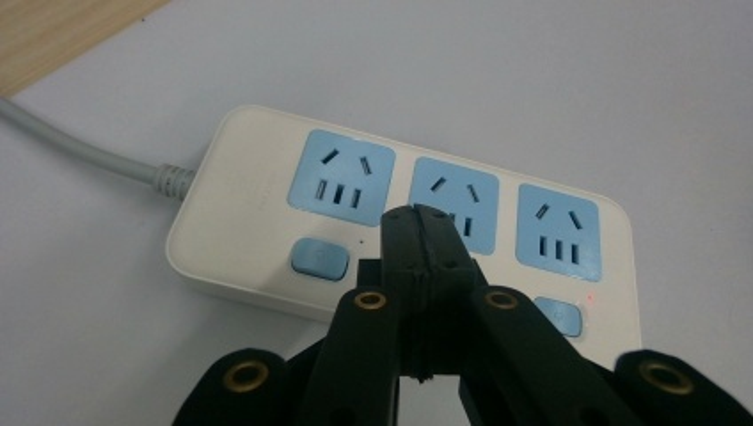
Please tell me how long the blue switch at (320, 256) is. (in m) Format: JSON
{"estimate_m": 0.019}

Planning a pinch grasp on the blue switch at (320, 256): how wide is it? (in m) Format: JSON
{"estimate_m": 0.012}

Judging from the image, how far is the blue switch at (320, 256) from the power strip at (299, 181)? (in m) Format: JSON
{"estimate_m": 0.029}

